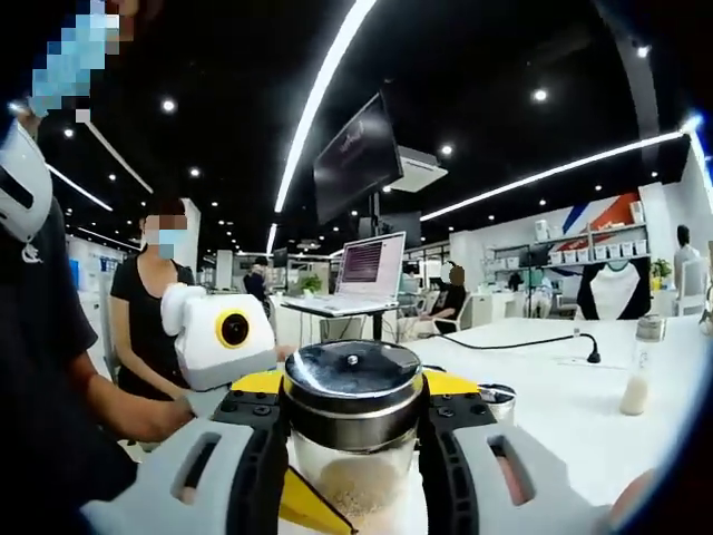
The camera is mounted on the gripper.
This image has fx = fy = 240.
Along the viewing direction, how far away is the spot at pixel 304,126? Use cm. ~203.0 centimeters
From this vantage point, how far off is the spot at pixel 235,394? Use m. ~0.073 meters
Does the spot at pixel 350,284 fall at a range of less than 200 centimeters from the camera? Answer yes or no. Yes
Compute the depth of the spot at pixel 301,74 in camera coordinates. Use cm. ~167.2 centimeters
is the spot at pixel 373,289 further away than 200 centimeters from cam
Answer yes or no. No
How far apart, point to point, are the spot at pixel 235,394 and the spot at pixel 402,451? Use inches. ~3.0 inches
